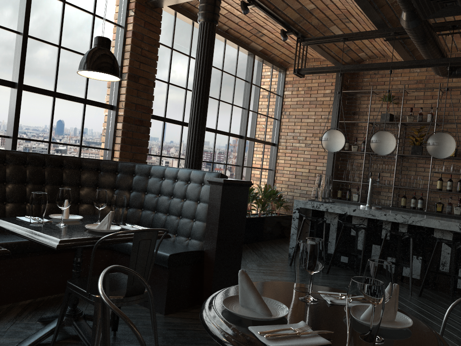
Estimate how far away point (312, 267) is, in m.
1.540
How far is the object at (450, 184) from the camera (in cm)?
672.4
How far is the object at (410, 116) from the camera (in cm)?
712.1
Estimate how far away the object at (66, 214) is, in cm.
290.1
